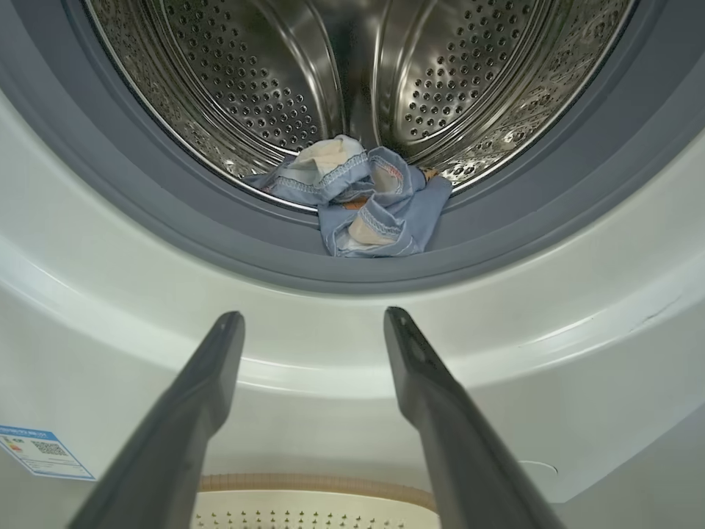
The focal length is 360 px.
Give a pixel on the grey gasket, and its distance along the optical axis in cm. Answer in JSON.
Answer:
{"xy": [148, 213], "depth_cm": 16.8}

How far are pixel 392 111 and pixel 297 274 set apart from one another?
360 mm

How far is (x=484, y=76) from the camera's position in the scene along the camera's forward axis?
0.455 m

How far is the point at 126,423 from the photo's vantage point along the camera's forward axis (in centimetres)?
25.9

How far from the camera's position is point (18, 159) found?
148 millimetres

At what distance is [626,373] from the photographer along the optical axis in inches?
9.54

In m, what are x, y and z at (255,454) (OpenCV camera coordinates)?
(-0.080, 0.157, 0.295)

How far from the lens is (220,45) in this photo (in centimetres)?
42.3

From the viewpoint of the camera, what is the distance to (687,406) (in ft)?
0.902

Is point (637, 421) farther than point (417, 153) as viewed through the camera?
No

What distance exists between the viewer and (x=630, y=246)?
19.8 centimetres

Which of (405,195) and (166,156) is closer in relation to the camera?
(166,156)

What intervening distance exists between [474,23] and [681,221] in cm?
35.0

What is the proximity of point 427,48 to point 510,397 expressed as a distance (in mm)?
396

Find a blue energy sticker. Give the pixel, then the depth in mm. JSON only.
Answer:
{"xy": [35, 450], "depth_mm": 288}

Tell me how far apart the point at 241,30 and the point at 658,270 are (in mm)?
463

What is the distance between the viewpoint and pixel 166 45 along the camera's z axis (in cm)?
40.8

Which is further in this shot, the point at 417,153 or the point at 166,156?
the point at 417,153

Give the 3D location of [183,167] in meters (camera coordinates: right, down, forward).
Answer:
(-0.092, -0.053, 0.190)
